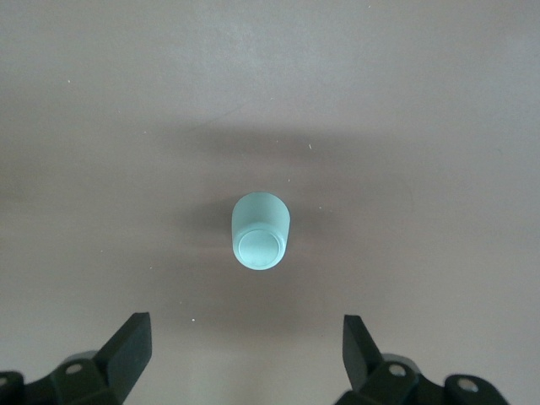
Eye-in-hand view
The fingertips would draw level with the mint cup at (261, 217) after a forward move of 192 mm.
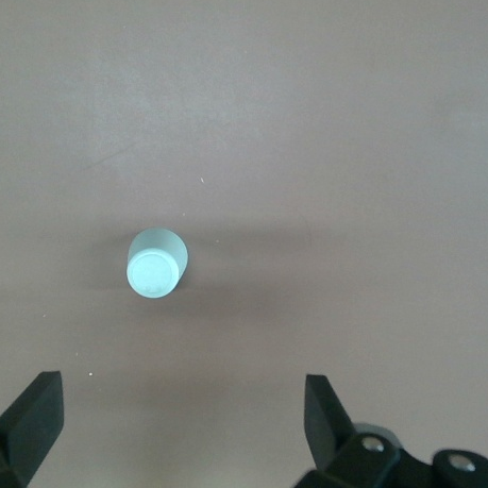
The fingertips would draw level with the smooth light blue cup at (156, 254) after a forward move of 275 mm.
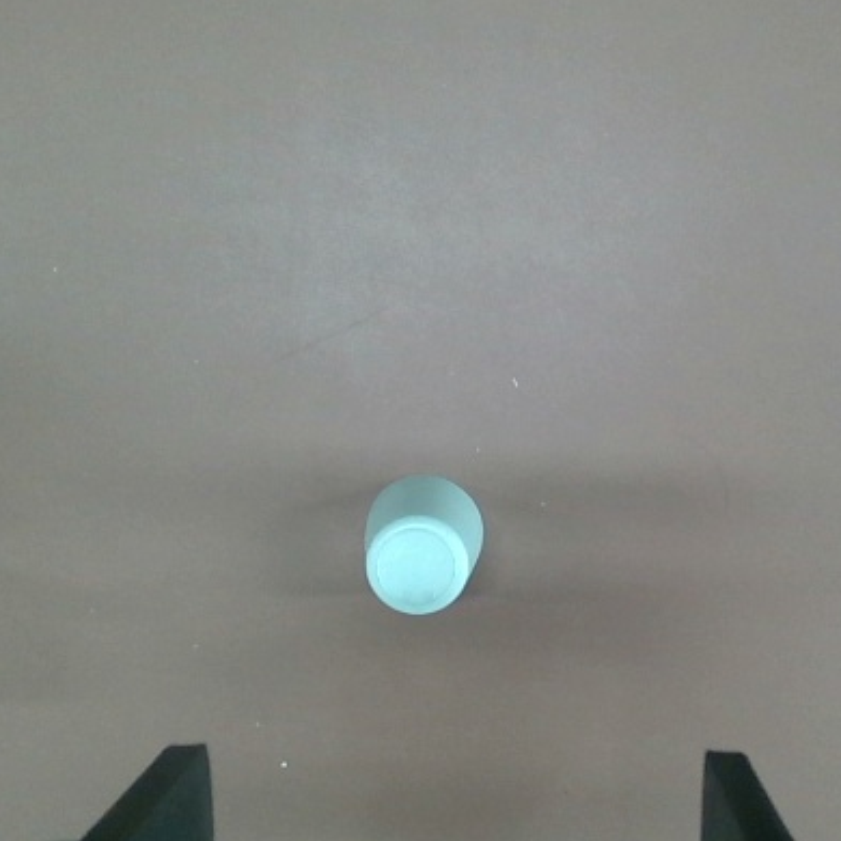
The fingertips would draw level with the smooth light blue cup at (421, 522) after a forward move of 287 mm.
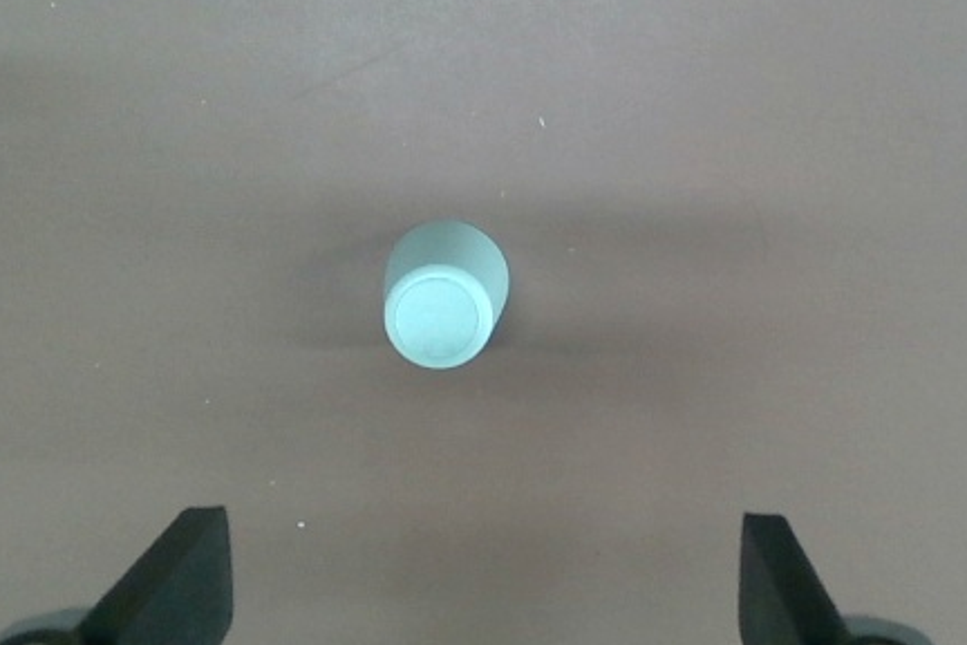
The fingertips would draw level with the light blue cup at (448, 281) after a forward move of 280 mm.
